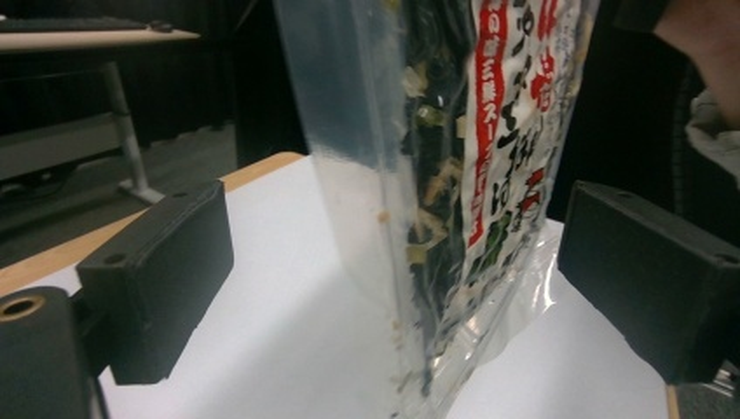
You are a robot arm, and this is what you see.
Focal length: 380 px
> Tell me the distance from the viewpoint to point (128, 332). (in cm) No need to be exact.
6 cm
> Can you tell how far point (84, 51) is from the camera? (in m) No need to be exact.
0.97 m
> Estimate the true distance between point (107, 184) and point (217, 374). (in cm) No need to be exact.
201 cm
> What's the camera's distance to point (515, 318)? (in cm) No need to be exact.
35 cm
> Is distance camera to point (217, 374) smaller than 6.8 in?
No
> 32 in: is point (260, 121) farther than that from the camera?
Yes
